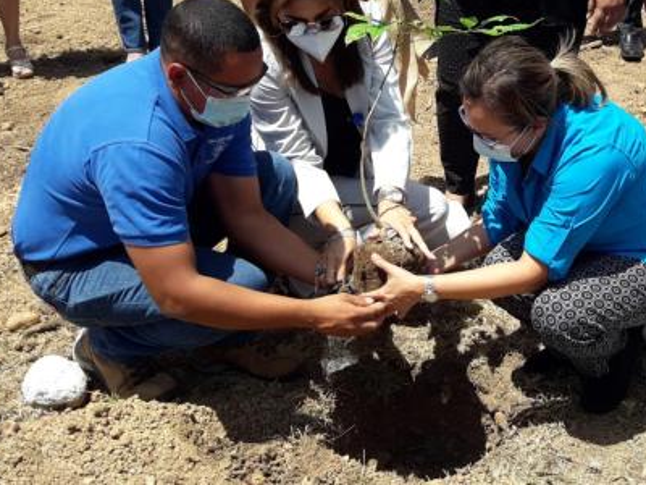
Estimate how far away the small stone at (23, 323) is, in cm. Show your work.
Opposite edges: (5, 325), (40, 315)
True span ≈ 10.6 cm
Span in pixels = √((40 - 5)² + (325 - 315)²) = 36 px
Focal length ≈ 990 px
Depth = focal length × true span / span in pixels = 990 × 10.6 / 36 = 291.5 cm
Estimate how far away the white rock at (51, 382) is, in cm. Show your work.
Opposite edges: (21, 382), (87, 382)
True span ≈ 16.8 cm
Span in pixels = 87 - 21 = 66 px
Depth = focal length × true span / span in pixels = 990 × 16.8 / 66 = 252.0 cm
